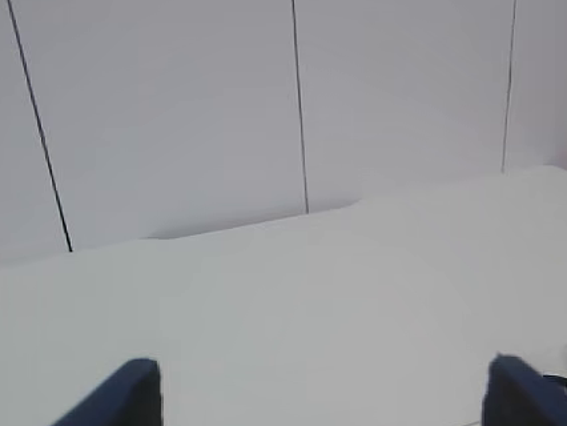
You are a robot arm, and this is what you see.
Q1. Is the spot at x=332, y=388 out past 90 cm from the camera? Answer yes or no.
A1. No

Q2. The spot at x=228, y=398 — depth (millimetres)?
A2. 703 mm

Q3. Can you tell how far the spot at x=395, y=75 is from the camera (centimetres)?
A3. 110.5 cm

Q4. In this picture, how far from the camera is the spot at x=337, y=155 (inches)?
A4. 44.7 in

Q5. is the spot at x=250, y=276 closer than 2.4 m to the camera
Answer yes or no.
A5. Yes

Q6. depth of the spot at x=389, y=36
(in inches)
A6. 42.3 in

